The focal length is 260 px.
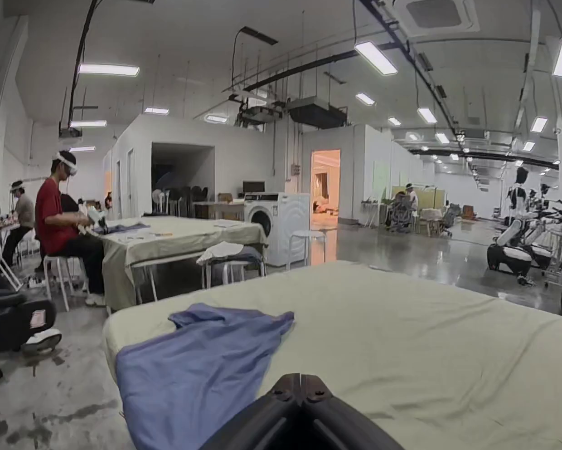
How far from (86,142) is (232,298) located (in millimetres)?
10718

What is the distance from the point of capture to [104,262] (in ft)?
4.791

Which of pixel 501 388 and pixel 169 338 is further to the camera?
pixel 169 338

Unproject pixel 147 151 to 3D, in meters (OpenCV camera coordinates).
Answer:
(-3.389, -1.968, 5.979)

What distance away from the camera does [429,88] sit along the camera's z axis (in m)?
5.110

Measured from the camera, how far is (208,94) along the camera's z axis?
8.225 metres

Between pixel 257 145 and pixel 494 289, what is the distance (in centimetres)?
757.5

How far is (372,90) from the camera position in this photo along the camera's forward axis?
7926 mm

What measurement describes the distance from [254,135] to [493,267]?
7462mm

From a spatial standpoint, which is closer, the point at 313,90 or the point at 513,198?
the point at 513,198

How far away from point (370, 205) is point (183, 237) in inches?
264.32

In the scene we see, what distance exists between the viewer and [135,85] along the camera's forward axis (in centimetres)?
706.1

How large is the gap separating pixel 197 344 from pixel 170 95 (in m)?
9.358

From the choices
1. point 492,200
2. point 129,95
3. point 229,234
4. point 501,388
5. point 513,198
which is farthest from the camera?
point 129,95

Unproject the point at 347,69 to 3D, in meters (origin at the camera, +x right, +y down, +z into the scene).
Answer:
(2.040, -5.138, 7.376)

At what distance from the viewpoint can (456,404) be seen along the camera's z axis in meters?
0.302

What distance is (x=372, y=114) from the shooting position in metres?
8.451

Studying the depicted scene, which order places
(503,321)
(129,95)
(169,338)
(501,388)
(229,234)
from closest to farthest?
1. (501,388)
2. (169,338)
3. (503,321)
4. (229,234)
5. (129,95)

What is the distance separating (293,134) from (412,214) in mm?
4574

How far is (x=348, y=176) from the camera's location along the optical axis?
25.347 feet

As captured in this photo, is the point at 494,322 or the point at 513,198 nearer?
the point at 494,322

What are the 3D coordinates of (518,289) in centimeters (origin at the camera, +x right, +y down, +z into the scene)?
(290.0, 65.0, 218.7)

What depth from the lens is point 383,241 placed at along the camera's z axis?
5.434 meters
